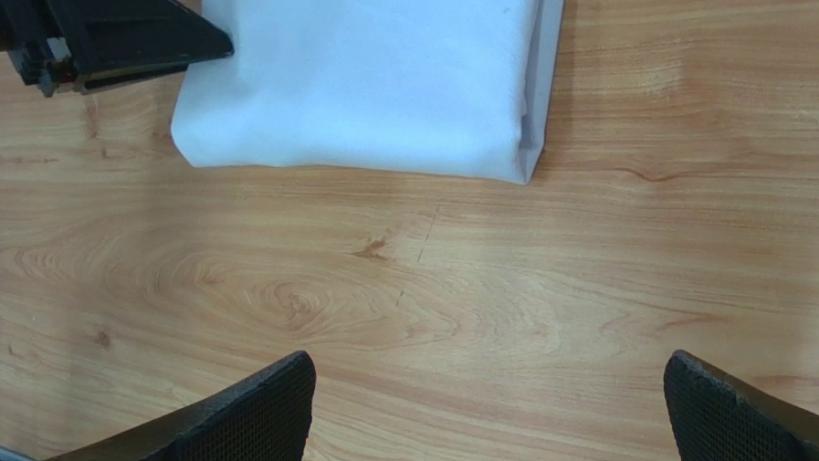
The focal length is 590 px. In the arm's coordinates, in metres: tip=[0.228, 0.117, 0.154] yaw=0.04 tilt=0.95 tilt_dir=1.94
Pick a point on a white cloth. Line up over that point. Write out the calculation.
White cloth: at (386, 71)
Where the gripper would land: (622, 326)
Error right in the picture ≈ -0.106 m
Error up in the picture ≈ 0.125 m
Picture right, in the arm's axes = (cos(yaw), sin(yaw)) = (cos(0.04), sin(0.04)) = (0.999, 0.040)
Picture up, in the arm's axes = (-sin(yaw), cos(yaw)) = (-0.040, 0.999)
Move = error right · picture right + error up · picture up = -0.106 · (0.999, 0.040) + 0.125 · (-0.040, 0.999) = (-0.111, 0.121) m
Target = tip + move = (0.228, 0.117) + (-0.111, 0.121) = (0.117, 0.238) m
Length of the move = √((-0.111)² + 0.121²) = 0.164 m
Lined up already (within 0.02 m)? 0.164 ≥ 0.02, so no
